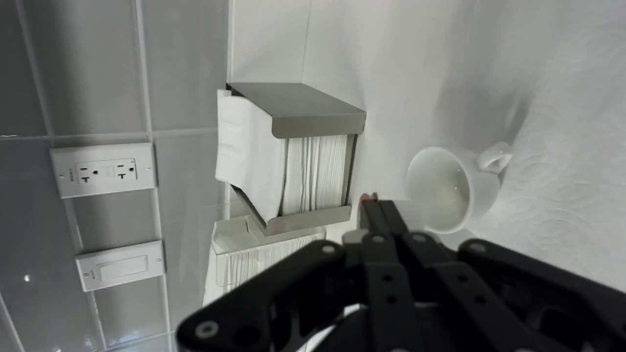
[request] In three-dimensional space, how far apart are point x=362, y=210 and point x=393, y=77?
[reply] Roughly 223 mm.
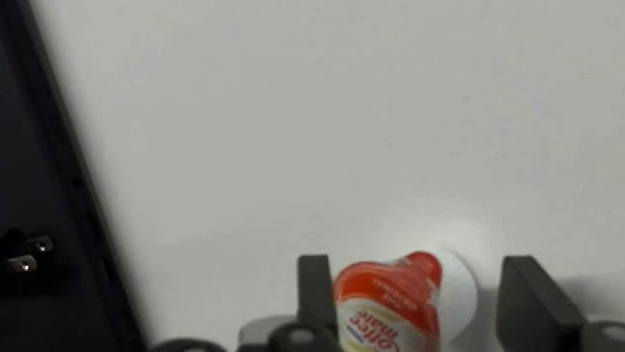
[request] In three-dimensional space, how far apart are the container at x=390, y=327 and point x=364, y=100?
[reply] Roughly 66 mm.
